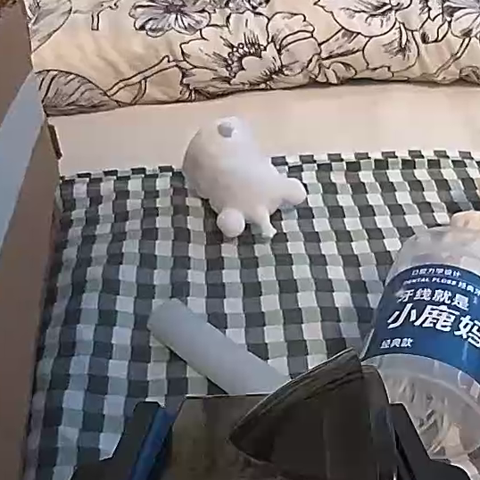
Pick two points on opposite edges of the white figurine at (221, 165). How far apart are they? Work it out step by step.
Actual size: about 6.7 cm
Edge pixels: (193, 134), (270, 218)
Size in the image = sqrt((270 - 193)^2 + (218 - 134)^2) = 114 px
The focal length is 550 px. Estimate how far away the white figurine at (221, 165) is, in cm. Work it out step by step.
Distance = focal length * actual size / size in the image = 550 * 6.7 / 114 = 32.3 cm
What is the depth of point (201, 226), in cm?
32.0
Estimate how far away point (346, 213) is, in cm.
33.2
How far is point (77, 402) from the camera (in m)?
0.235
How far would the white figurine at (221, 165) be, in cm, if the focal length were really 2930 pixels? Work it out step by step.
Distance = focal length * actual size / size in the image = 2930 * 6.7 / 114 = 172.2 cm
